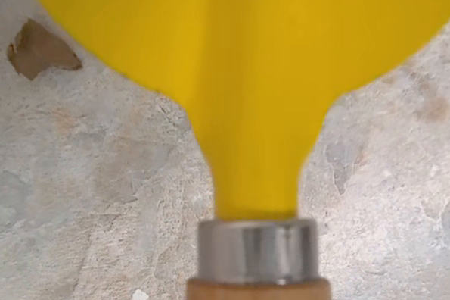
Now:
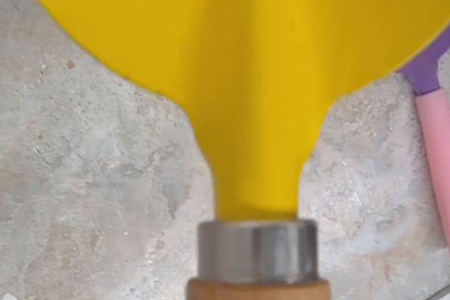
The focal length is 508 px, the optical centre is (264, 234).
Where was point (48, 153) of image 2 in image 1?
[174, 111]
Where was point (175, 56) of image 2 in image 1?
moved
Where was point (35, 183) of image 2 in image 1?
[161, 152]
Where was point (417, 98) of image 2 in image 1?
out of view
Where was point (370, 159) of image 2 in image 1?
out of view
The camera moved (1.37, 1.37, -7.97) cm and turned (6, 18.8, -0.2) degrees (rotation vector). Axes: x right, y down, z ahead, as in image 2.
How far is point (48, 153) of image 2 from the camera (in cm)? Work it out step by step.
In image 1: (174, 111)
Lens distortion: small, but non-square pixels can throw off triangulation
Depth by eye ≈ 24.9 cm
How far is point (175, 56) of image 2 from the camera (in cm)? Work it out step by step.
In image 1: it moved, so can't triangulate
Depth by eye ≈ 8.0 cm
